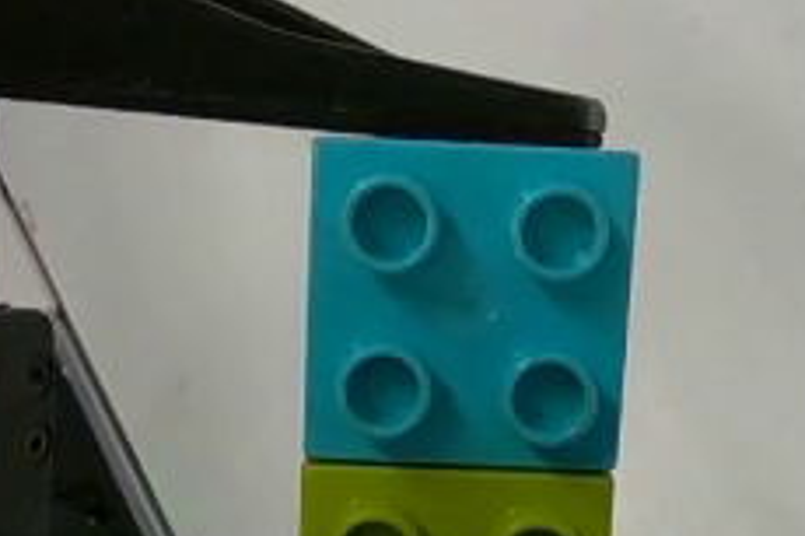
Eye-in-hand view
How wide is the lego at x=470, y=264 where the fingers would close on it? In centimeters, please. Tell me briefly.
Looks like 3.1 cm.
